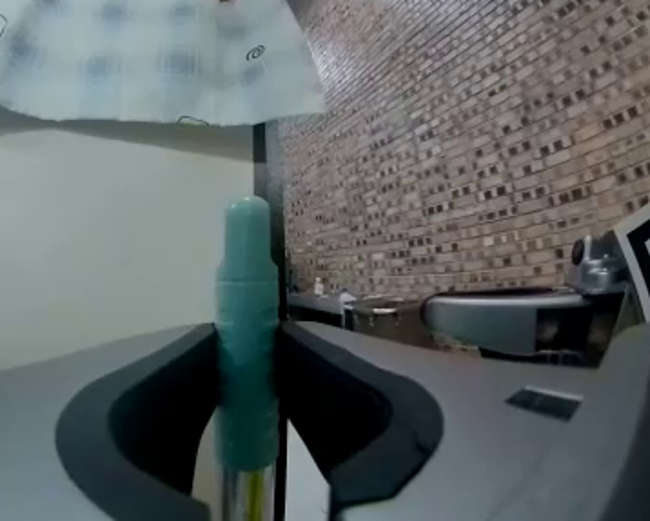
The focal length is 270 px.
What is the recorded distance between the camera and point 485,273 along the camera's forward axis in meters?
1.556

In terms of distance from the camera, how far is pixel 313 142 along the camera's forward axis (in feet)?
9.300

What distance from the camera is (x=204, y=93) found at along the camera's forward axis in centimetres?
18.1

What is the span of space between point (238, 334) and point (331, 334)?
0.033 m

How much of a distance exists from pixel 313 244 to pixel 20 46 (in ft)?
9.250

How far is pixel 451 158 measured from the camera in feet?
5.426

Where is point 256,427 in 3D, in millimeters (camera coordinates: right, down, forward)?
(-24, 69, 108)

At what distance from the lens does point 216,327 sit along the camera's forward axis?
0.100m

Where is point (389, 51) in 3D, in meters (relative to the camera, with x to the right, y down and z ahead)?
(0.636, -1.650, 1.877)

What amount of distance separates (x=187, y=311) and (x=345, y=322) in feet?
5.314

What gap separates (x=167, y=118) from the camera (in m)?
0.167

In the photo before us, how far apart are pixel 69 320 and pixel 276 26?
0.325 m

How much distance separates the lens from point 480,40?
1322 mm

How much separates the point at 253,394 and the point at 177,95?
8.46 inches

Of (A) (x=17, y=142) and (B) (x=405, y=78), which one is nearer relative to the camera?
(A) (x=17, y=142)

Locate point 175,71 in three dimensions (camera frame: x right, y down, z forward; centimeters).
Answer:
(-12.1, -15.6, 16.8)

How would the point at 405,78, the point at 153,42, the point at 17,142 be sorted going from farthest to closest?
the point at 405,78
the point at 153,42
the point at 17,142

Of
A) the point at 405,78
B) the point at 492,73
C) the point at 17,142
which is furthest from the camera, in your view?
the point at 405,78

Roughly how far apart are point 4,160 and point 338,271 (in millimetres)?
2512

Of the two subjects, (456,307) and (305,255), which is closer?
(456,307)

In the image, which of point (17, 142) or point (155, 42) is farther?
point (155, 42)

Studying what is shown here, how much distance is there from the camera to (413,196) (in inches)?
75.45

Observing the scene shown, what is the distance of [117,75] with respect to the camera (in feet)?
0.476
